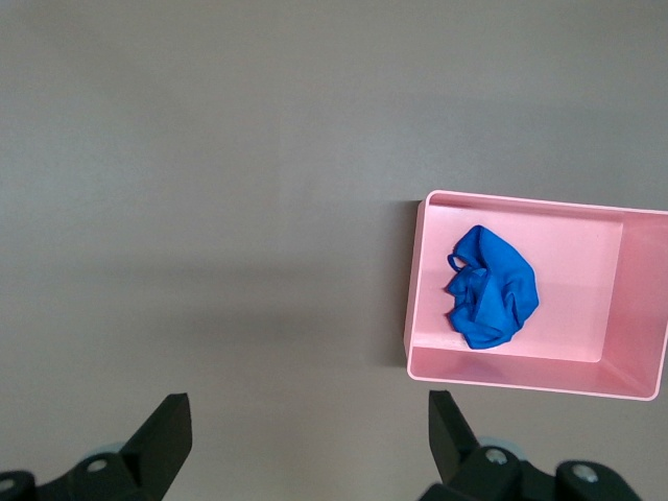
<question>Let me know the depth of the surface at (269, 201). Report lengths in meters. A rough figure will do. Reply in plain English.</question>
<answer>The surface at (269, 201) sits about 0.60 m away.</answer>
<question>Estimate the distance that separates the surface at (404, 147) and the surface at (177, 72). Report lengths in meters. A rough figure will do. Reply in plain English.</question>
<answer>It comes to 0.35 m.</answer>
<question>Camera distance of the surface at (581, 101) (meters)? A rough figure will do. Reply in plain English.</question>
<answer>It's roughly 0.57 m from the lens.</answer>
